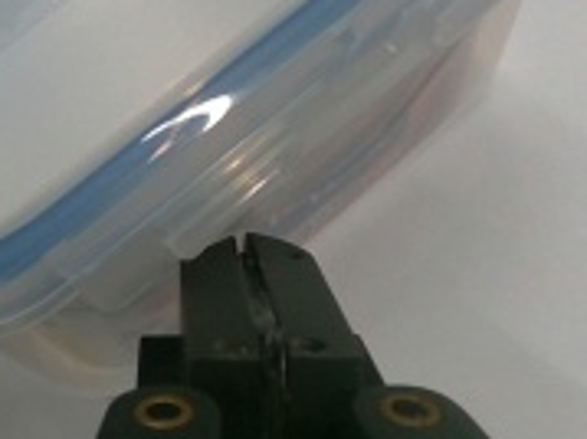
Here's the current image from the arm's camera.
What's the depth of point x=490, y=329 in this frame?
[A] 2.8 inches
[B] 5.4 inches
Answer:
B
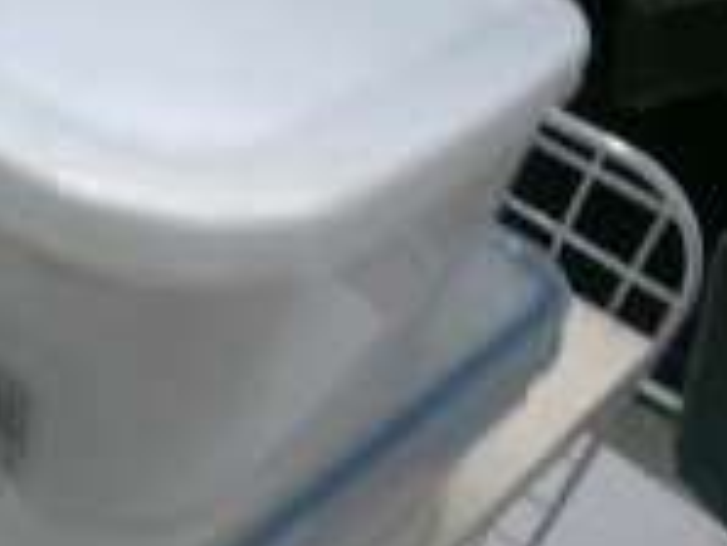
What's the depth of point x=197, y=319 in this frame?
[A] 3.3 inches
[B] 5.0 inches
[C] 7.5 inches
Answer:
B
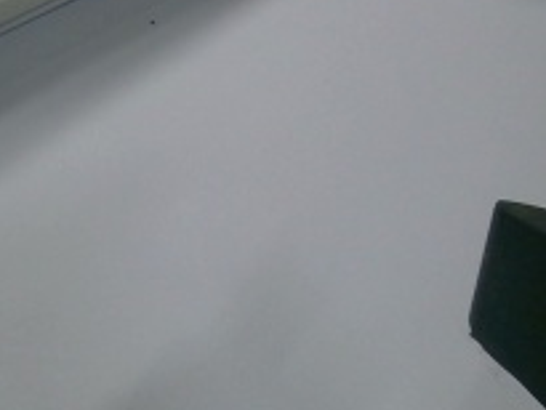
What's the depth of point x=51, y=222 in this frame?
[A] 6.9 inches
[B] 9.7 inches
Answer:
A
